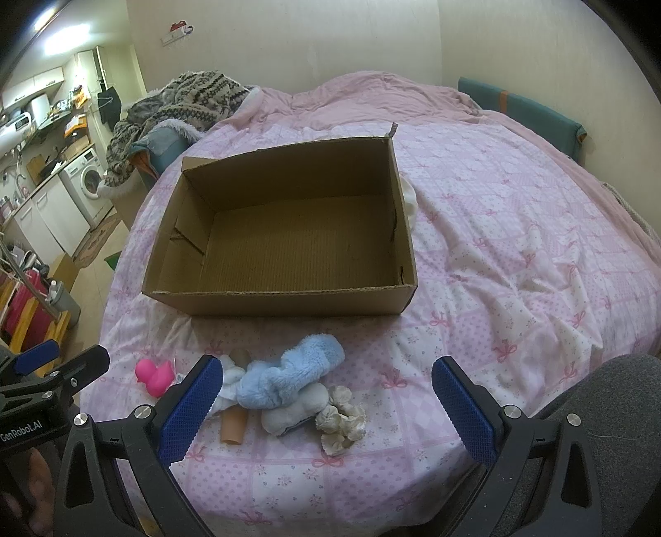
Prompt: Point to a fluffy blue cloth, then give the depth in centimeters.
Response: 289,372, 18.1 cm

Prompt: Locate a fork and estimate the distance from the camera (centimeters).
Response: I don't see any fork in this image.

